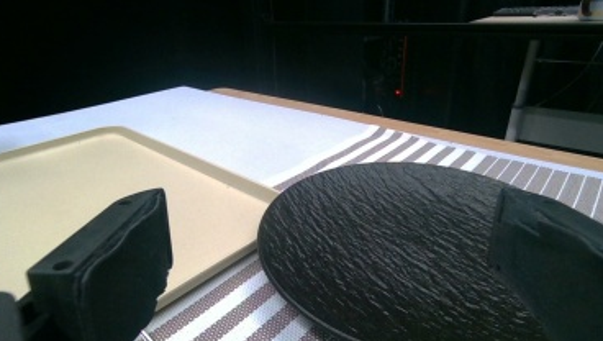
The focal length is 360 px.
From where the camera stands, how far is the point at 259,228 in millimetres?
243

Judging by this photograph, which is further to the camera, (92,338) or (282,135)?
(282,135)

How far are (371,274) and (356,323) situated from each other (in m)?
0.049

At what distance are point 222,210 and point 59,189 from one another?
0.592ft

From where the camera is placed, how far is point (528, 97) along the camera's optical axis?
4.977ft

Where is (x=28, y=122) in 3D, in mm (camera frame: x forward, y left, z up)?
(583, 453, 80)

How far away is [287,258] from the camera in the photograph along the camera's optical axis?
0.726ft

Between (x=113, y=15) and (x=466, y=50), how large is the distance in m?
1.423

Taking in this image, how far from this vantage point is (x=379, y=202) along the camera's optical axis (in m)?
0.292

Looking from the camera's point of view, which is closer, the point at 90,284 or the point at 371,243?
the point at 90,284

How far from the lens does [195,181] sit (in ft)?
1.183

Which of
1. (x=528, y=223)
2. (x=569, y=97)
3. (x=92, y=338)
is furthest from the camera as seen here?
(x=569, y=97)

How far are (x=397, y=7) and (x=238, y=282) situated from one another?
1.751 m

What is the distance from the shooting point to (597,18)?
99.8cm

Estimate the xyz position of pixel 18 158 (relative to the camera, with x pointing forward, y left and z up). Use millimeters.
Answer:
(428, 346, 15)

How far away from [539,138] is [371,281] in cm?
161.3

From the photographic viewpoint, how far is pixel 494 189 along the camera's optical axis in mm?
289

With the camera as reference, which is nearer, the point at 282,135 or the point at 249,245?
the point at 249,245

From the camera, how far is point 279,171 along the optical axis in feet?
1.248

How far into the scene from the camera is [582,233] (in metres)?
0.068

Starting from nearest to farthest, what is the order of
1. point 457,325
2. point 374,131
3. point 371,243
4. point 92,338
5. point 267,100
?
point 92,338 < point 457,325 < point 371,243 < point 374,131 < point 267,100

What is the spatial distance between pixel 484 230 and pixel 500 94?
1.601m

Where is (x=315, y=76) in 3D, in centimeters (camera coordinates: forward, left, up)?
(166.7, -6.4, 43.7)
